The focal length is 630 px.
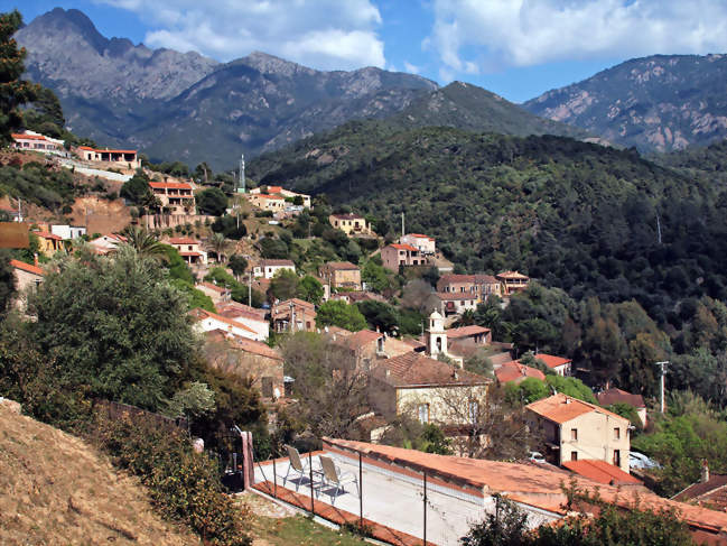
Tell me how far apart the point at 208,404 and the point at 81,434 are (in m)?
4.44

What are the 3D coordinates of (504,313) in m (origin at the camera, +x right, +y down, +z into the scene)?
(13.32, 3.81, 59.83)

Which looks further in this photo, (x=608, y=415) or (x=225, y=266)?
(x=225, y=266)

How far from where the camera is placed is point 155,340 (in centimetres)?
1445

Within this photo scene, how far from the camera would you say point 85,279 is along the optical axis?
47.8 ft

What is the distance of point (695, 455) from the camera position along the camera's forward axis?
27050 mm

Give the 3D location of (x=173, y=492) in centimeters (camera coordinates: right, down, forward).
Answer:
(-253, 291, 842)

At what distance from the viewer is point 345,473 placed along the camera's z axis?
10305 millimetres

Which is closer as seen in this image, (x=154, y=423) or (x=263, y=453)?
(x=154, y=423)

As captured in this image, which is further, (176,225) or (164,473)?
(176,225)

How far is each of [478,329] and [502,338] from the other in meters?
3.35

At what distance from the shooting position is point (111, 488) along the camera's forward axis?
339 inches

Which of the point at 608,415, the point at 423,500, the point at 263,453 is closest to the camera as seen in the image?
the point at 423,500

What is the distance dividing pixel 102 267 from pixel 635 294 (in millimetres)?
63936

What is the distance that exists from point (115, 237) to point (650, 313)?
51718mm

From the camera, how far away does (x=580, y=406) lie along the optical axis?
2626 centimetres

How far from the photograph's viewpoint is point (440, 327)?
3525cm

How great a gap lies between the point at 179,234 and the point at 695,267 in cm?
5607

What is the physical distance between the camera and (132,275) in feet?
49.2

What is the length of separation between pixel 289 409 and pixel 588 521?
48.1ft

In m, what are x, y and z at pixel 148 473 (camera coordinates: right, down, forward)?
(-3.06, 2.85, 9.03)

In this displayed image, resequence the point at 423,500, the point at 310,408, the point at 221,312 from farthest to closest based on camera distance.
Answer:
the point at 221,312 → the point at 310,408 → the point at 423,500

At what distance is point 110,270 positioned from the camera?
15.1m
